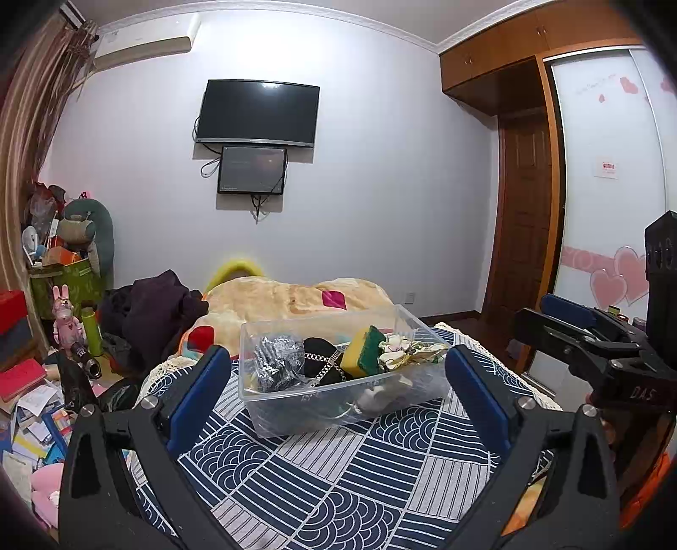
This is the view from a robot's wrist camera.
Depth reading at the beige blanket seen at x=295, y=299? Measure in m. That's 0.863 m.
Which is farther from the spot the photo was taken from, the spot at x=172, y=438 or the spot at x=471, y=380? The spot at x=471, y=380, by depth.
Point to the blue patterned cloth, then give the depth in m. x=339, y=478, 0.198 m
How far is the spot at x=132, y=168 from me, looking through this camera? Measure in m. That's 1.158 m.
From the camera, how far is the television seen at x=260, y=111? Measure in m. Somewhere near 1.306 m.
